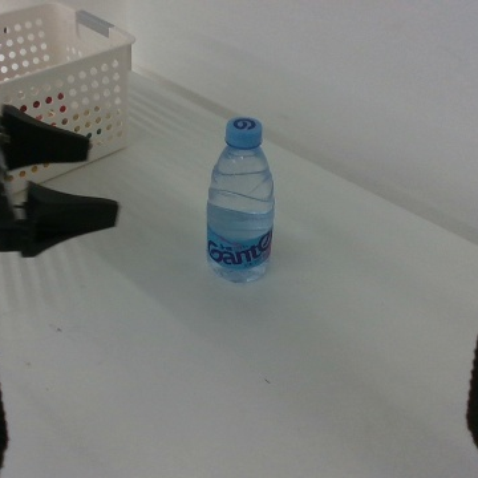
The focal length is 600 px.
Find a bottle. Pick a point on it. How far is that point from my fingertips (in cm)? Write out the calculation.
Where the fingertips would meet: pixel (247, 398), depth ≈ 11.9 cm
Bottle: pixel (242, 205), depth ≈ 54.2 cm
Ahead = object depth − fingertip depth = 54.2 − 11.9 = 42.3 cm
Right of the fingertips ≈ 1.9 cm
Down from the fingertips ≈ -6.2 cm
Distance = √(ahead² + right² + down²) = √(42.3² + 1.9² + (-6.2)²) = 42.8 cm
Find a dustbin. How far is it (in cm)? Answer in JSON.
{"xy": [44, 55], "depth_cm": 84.4}
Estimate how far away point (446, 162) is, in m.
0.701
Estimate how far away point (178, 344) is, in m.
0.546
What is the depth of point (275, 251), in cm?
64.8
